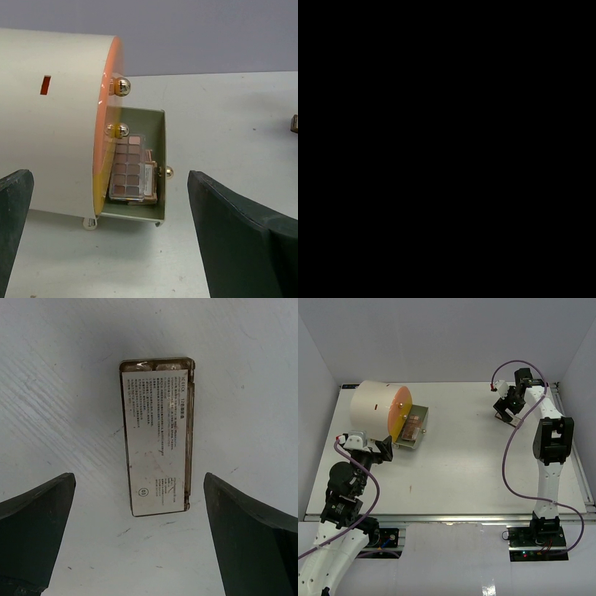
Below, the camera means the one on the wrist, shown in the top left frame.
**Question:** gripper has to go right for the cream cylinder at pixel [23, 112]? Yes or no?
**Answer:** No

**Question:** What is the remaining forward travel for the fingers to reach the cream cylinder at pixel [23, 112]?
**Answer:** 12.1 centimetres

